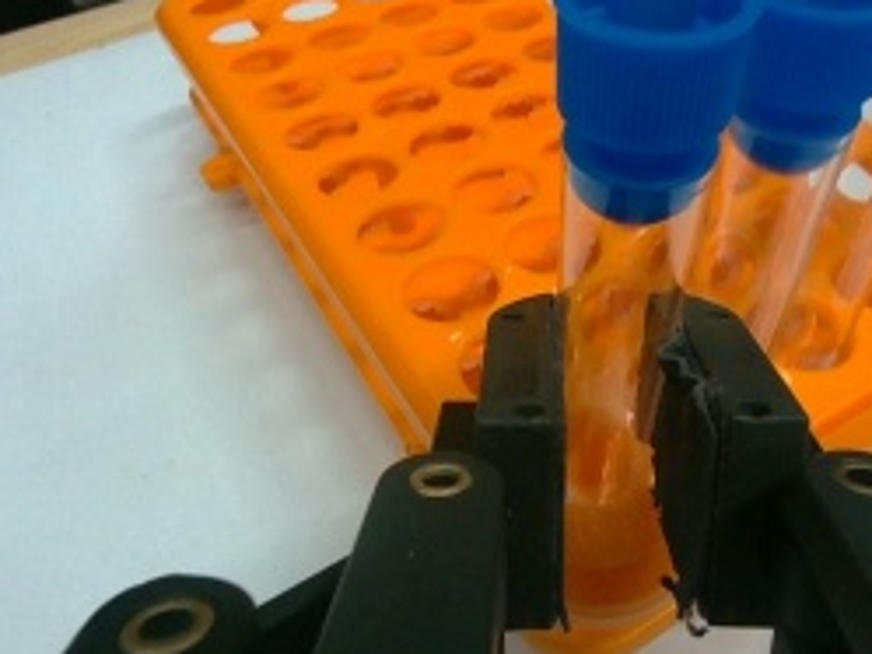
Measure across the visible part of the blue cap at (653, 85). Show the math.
Actual size: about 1.3 cm
Edge pixels: (558, 85), (737, 85)
Size in pixels = 737 - 558 = 179 px
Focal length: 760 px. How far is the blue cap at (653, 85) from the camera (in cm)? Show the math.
Distance = focal length * actual size / size in pixels = 760 * 1.3 / 179 = 5.5 cm
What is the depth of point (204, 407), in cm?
19.2
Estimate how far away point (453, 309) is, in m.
0.146
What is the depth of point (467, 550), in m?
0.061
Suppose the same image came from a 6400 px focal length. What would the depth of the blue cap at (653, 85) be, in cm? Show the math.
Distance = focal length * actual size / size in pixels = 6400 * 1.3 / 179 = 46.5 cm
